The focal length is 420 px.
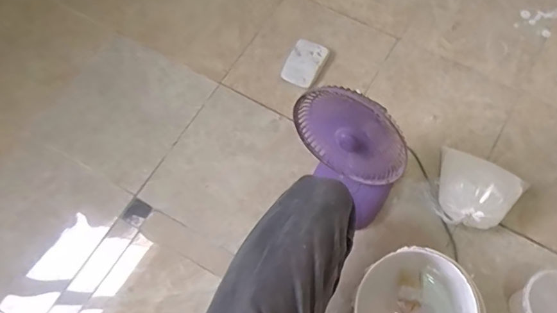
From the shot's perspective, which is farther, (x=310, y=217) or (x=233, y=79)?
(x=233, y=79)

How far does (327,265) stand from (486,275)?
0.361 m

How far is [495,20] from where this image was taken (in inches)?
34.99

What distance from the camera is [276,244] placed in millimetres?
565

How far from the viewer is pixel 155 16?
1.056 meters

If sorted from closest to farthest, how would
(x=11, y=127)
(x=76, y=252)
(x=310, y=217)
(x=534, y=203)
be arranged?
(x=310, y=217), (x=534, y=203), (x=76, y=252), (x=11, y=127)

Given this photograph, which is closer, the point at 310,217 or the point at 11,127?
the point at 310,217

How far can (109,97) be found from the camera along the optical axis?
1.002 metres

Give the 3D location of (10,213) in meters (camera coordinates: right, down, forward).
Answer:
(-0.531, 0.118, 0.985)

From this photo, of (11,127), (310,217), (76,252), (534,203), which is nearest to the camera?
(310,217)

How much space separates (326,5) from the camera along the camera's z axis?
97.6 cm

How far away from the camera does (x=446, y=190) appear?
0.719 meters

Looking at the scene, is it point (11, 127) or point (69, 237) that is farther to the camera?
point (11, 127)

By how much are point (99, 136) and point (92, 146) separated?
2.5 cm

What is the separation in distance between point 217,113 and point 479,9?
635 millimetres

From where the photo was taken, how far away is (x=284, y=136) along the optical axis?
88.8cm

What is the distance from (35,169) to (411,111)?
805 mm

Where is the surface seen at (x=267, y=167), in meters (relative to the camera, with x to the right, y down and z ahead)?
(-0.016, 0.024, 0.881)

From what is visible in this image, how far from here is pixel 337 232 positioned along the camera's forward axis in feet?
1.924

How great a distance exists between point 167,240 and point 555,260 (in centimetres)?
74.0

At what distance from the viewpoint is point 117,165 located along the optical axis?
0.954 meters

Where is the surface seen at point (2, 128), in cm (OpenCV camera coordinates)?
(-58.9, -5.9, 106.9)

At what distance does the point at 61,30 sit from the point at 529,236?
3.698 feet
